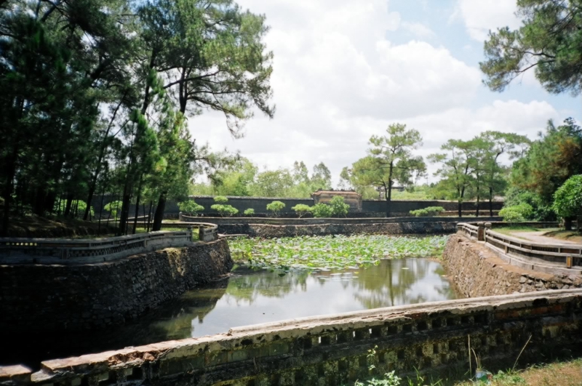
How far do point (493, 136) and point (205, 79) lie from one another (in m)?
27.5

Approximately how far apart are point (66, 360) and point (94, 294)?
654 cm

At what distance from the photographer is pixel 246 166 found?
52.5m

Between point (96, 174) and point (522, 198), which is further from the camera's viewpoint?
point (522, 198)

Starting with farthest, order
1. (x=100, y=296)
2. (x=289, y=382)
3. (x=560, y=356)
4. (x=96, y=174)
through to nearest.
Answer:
(x=96, y=174) > (x=100, y=296) > (x=560, y=356) > (x=289, y=382)

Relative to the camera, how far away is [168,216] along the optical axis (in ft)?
107

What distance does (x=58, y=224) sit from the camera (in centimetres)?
1294

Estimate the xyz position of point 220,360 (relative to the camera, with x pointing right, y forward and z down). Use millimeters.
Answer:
(-691, 3971, 1655)

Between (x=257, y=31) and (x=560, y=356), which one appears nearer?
(x=560, y=356)

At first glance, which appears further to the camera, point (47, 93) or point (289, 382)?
point (47, 93)

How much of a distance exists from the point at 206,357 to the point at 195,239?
45.8ft

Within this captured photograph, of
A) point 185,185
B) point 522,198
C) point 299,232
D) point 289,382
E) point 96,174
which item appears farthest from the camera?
point 299,232

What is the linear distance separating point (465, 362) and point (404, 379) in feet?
3.06

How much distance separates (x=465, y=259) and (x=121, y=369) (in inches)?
559

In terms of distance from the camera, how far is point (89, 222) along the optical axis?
53.0 ft

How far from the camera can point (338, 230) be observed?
33.1m

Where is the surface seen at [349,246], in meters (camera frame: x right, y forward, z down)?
(3.52, 24.23, 3.24)

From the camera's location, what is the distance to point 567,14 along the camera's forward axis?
48.0 feet

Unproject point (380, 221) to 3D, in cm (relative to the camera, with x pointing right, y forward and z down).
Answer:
(784, 3519, 248)

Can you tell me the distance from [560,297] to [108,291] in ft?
30.1

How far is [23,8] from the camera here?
42.3 feet

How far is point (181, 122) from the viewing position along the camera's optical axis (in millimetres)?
17016

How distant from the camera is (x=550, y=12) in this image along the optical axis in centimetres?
1498
